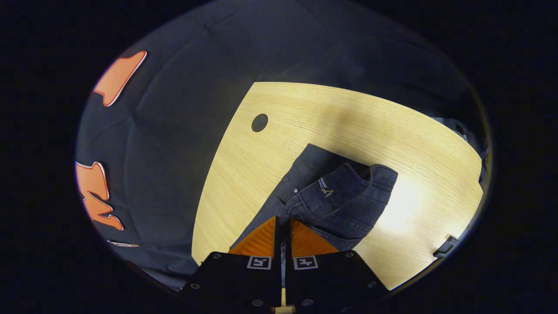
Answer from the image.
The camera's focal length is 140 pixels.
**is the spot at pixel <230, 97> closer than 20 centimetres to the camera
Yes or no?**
No.

